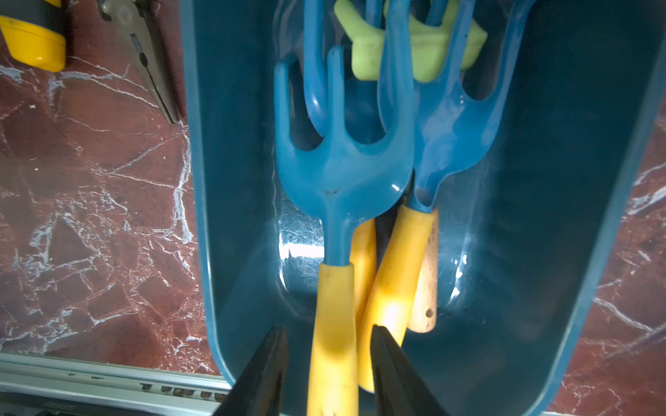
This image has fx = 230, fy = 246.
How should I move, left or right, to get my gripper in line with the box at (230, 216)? left
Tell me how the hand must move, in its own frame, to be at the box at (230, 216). left by 5.1 cm, then up by 2.8 cm, then forward by 4.4 cm
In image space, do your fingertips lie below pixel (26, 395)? no
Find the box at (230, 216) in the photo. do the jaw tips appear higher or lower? lower
